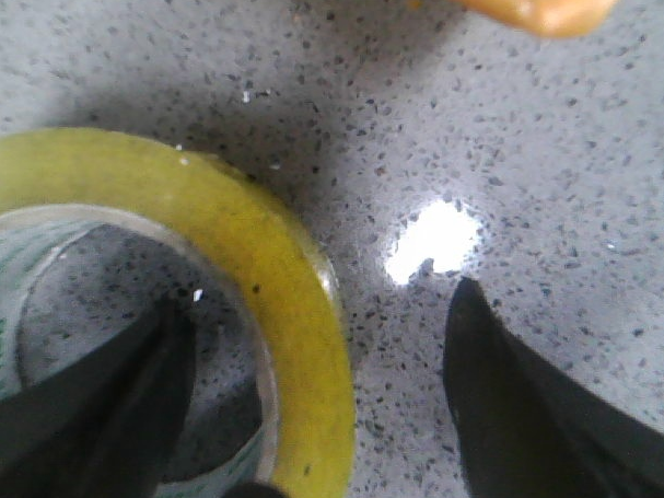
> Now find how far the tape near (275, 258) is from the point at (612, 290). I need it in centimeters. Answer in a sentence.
A string stretched from the point at (612, 290) to the tape near (275, 258) would measure 10.1 cm.
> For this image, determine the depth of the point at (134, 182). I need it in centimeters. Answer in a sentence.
Seen from the camera, the point at (134, 182) lies at a depth of 10.5 cm.
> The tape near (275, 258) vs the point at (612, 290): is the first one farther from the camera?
Nope
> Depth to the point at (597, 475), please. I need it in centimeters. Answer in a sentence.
From the lens, the point at (597, 475) is about 6.6 cm away.
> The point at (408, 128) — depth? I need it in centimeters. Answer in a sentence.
From the viewpoint of this photo, the point at (408, 128) is 15.0 cm away.
